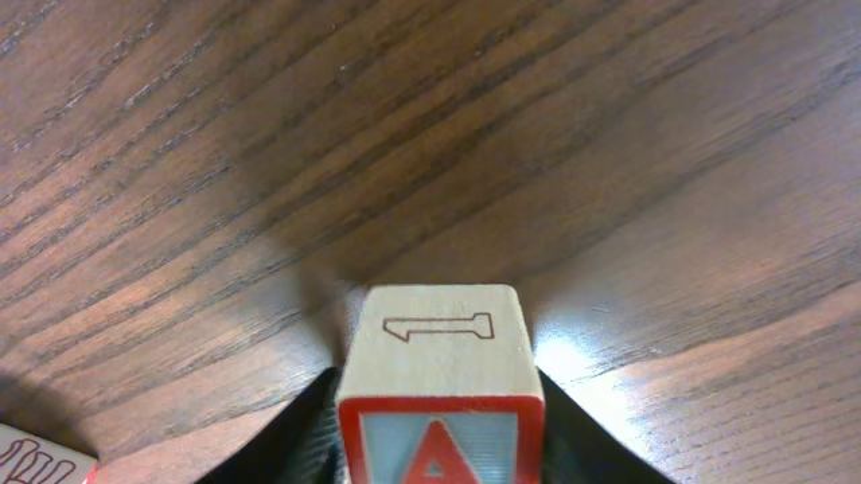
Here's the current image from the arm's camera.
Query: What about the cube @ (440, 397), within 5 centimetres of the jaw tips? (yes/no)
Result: Yes
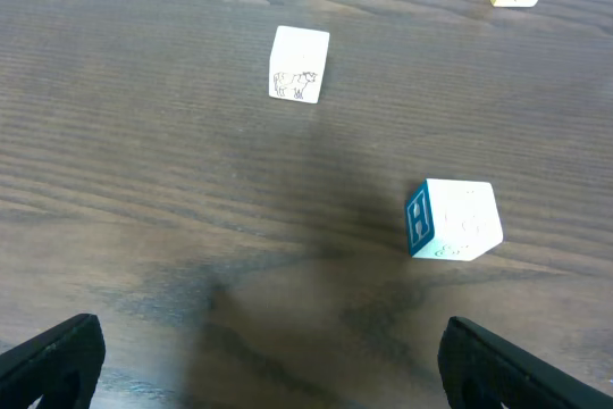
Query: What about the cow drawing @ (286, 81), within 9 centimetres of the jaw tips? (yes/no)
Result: No
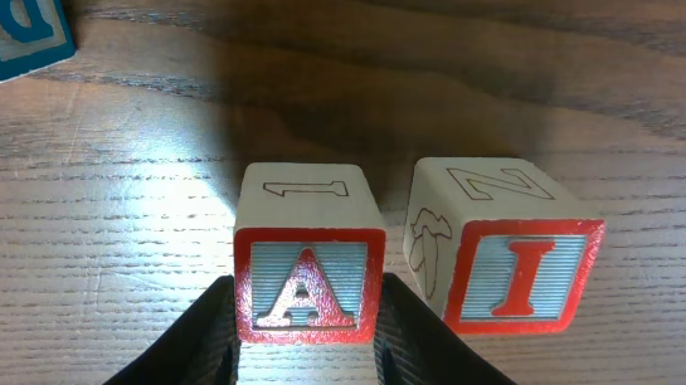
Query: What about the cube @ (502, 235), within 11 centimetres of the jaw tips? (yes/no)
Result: Yes
